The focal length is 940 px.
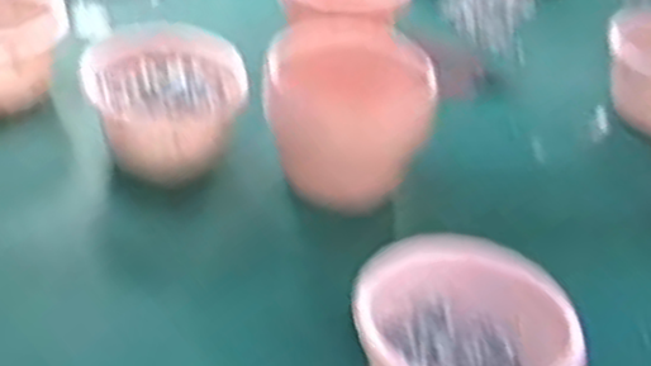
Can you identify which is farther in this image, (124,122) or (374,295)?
(124,122)

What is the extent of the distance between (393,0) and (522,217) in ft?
1.17

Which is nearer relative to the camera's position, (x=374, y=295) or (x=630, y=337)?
(x=374, y=295)

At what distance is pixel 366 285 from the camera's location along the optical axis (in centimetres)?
64.5

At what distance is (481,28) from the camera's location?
1240mm

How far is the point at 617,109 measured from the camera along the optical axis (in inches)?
42.85

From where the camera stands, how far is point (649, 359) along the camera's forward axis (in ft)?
2.59

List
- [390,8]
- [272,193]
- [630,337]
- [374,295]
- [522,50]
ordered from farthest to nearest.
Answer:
[522,50] > [390,8] > [272,193] > [630,337] > [374,295]

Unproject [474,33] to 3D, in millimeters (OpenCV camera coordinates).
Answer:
(194, -195, 1231)

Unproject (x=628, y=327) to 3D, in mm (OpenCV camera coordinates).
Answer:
(255, 121, 806)

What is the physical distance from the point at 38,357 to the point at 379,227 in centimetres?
31.9

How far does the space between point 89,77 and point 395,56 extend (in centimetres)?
29.1

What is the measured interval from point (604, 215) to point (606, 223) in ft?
0.05

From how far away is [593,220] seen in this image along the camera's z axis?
0.91 meters

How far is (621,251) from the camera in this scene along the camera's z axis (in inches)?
34.20

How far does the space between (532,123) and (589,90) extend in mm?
103

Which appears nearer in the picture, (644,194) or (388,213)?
(388,213)

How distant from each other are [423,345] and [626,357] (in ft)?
0.72

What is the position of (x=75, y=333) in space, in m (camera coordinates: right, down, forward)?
(-0.190, 0.114, 0.702)

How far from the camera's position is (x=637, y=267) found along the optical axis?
2.806 ft

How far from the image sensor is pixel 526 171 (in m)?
0.99

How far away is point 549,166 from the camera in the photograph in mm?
998

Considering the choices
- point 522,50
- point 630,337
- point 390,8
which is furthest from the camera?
point 522,50
